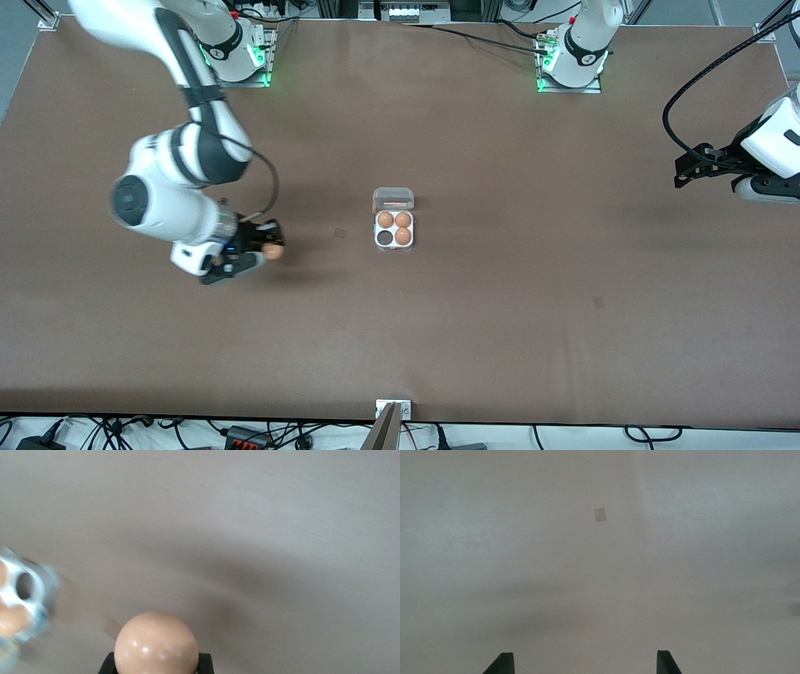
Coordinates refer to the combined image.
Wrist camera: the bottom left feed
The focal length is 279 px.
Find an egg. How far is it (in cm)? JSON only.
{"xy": [156, 655], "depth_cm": 12.9}
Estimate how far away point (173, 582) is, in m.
0.331
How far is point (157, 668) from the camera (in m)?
0.129
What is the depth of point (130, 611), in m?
0.352
